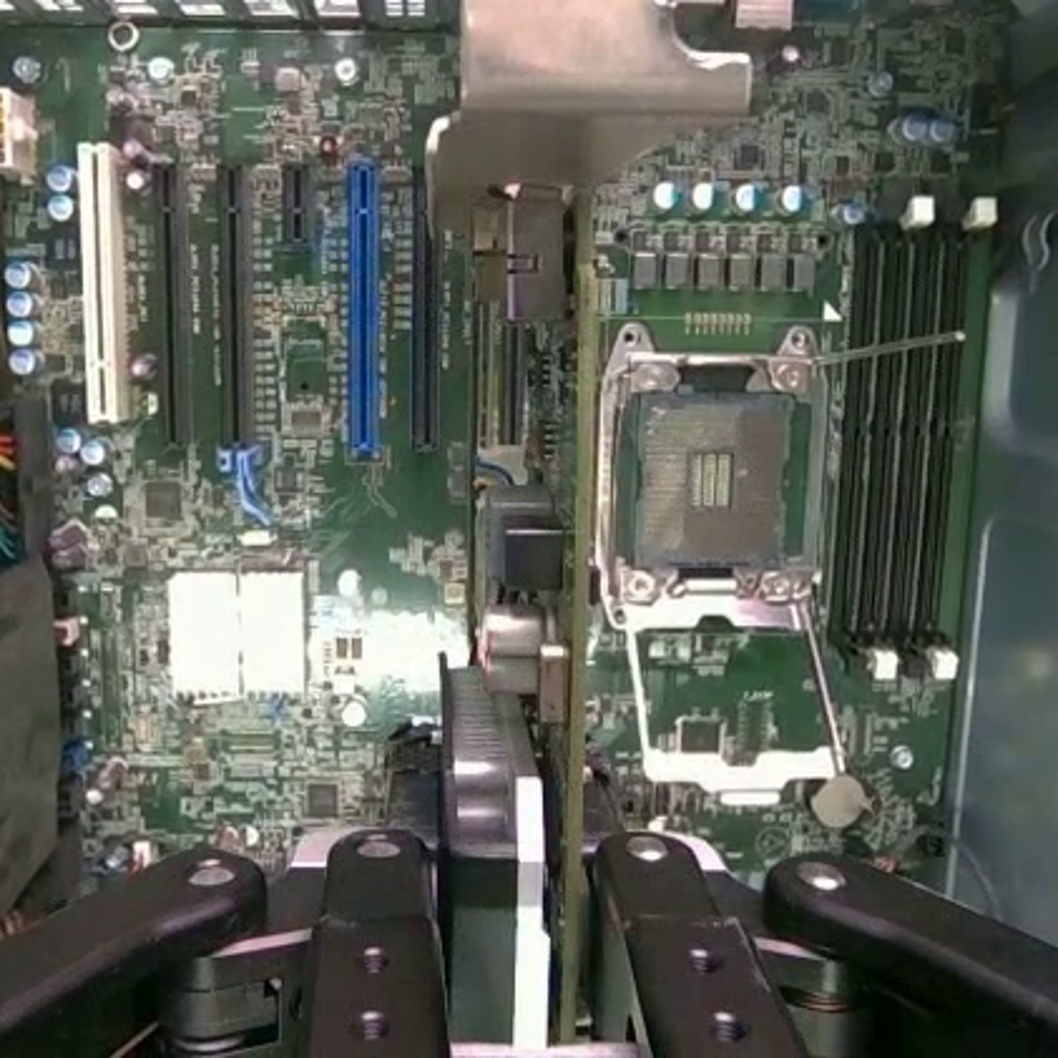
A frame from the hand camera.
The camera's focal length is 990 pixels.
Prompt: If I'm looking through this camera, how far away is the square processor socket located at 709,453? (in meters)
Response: 0.329m, roughly.

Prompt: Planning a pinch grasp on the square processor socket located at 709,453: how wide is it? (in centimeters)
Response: Looks like 5.1cm.

